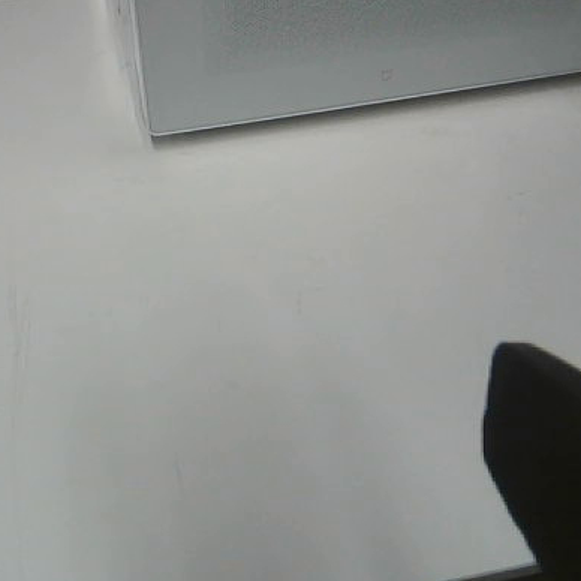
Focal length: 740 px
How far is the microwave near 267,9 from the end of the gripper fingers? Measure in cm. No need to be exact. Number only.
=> 38
